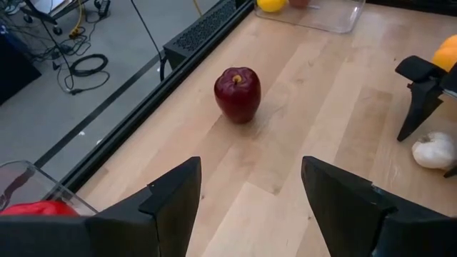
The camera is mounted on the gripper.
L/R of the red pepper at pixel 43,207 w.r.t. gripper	Left
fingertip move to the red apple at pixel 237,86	0cm to the left, 0cm up and 23cm forward
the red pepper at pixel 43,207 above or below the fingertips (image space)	Below
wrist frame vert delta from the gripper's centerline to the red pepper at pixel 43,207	10cm down
